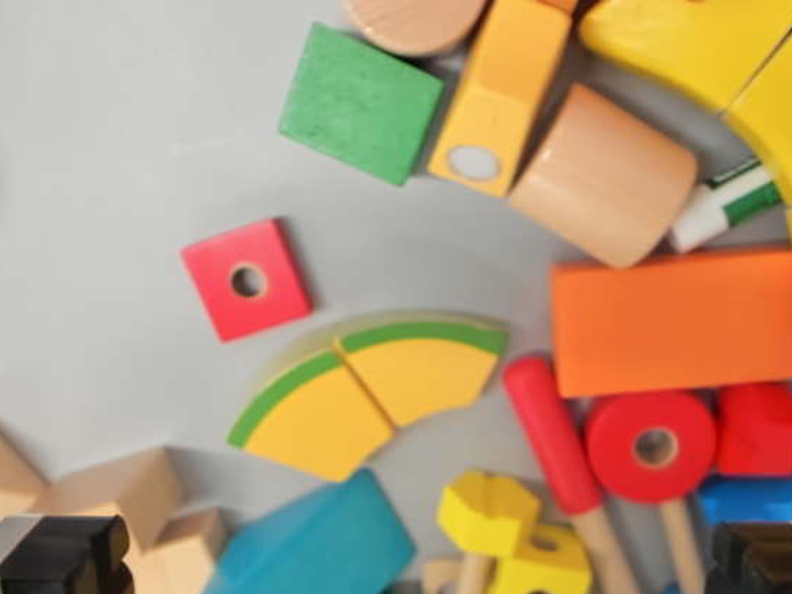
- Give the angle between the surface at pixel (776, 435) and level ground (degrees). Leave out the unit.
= 5
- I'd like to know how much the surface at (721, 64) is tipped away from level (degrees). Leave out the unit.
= 20
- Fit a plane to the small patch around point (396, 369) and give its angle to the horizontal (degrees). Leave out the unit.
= 11
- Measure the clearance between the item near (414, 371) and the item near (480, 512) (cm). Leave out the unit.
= 2.7
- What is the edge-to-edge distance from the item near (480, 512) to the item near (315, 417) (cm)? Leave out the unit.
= 2.8
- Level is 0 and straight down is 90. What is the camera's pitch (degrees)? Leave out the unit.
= 76
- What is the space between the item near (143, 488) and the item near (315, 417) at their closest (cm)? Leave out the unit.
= 3.3
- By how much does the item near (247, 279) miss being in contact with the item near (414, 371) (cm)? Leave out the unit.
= 1.5
